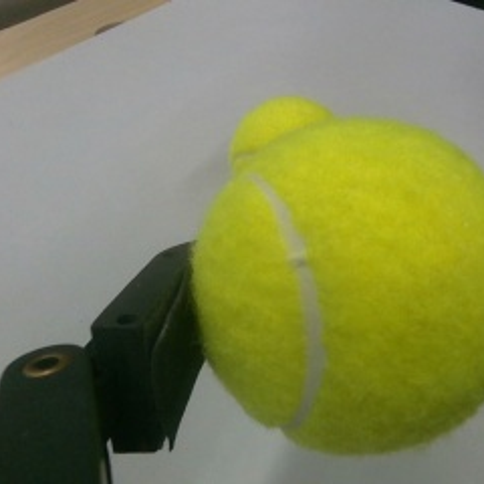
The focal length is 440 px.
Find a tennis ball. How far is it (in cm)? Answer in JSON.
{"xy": [364, 273], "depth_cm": 6.3}
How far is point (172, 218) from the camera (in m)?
0.251
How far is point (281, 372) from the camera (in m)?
0.071
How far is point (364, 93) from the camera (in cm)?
34.8
